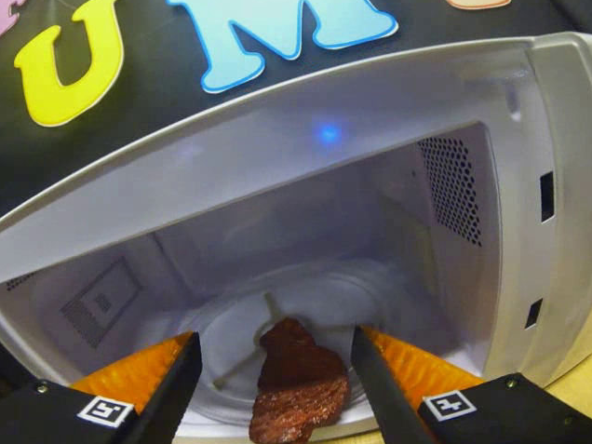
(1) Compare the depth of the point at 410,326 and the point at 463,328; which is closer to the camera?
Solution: Should be the point at 463,328.
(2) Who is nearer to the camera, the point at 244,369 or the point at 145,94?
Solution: The point at 244,369 is closest.
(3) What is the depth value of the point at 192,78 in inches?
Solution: 16.9 inches from the camera.
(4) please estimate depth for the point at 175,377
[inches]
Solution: 3.9 inches, roughly.
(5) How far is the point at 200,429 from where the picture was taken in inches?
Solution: 6.4 inches, roughly.
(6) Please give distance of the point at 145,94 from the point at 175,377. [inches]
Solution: Looks like 20.0 inches.
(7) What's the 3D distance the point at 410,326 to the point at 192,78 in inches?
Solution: Straight line: 19.5 inches.
